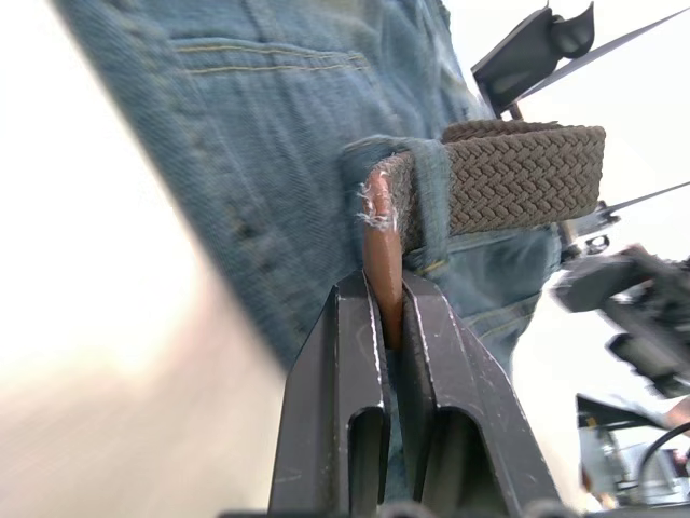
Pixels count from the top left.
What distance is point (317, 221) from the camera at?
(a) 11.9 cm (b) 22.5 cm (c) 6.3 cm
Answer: (a)
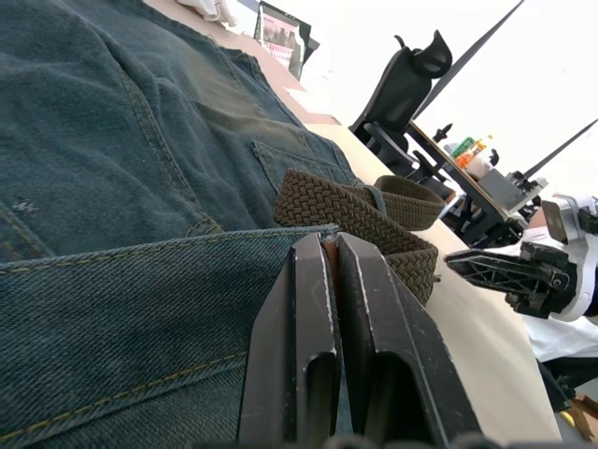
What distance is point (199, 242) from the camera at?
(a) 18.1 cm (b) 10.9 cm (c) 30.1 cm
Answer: (b)
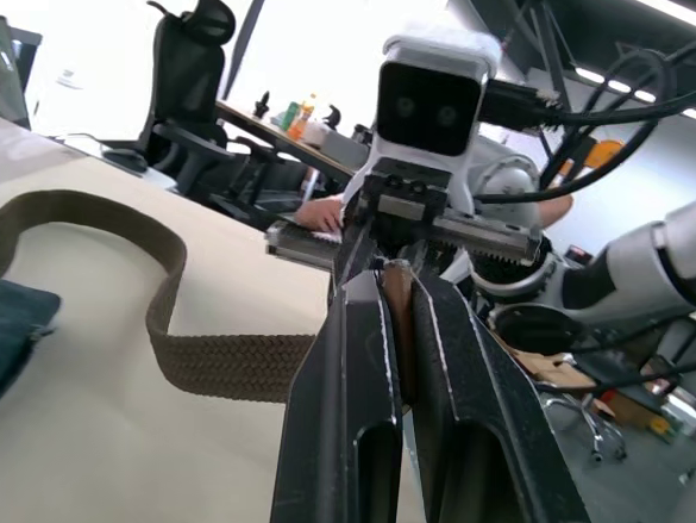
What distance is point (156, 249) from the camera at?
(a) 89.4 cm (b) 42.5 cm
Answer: (b)
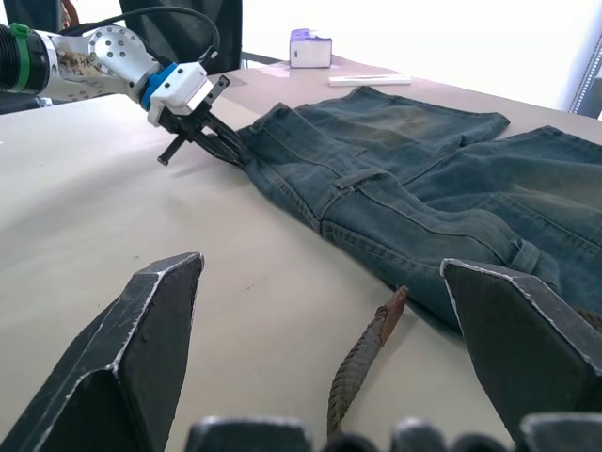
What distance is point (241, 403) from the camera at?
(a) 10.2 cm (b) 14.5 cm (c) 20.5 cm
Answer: (c)
